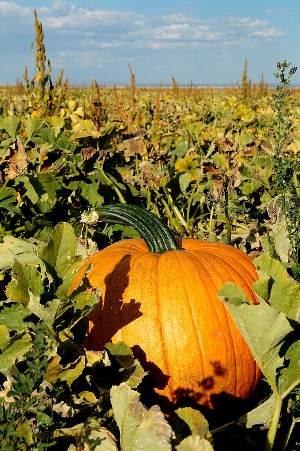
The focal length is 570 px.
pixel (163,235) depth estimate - 115 centimetres
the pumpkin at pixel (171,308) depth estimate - 100 centimetres
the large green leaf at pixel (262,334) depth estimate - 82 centimetres
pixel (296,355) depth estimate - 86 centimetres
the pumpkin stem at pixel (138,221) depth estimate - 116 centimetres
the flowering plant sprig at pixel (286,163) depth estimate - 101 centimetres
